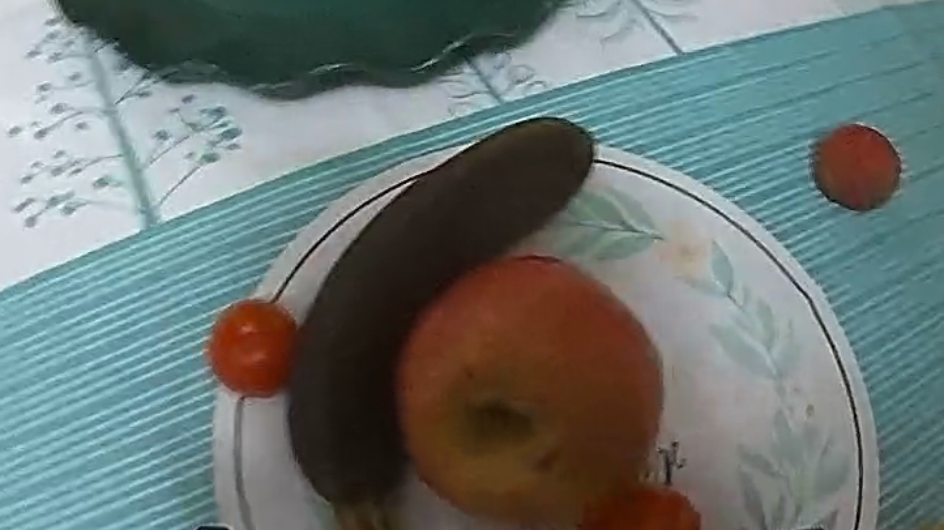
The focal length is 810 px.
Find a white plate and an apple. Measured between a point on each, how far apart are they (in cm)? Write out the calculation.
White plate: at (791, 388), depth ~ 25.0 cm
Apple: at (526, 406), depth ~ 17.7 cm
Gap in the image plane ~ 8.9 cm
Depth gap = 25.0 - 17.7 = 7.3 cm
Total distance = sqrt(gap in the image plane**2 + depth gap**2) = sqrt(8.9**2 + 7.3**2) = 11.5 cm
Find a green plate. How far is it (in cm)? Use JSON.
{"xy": [193, 21], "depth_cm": 27.5}
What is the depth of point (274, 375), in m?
0.210
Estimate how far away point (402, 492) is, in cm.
22.2
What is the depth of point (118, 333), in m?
0.230
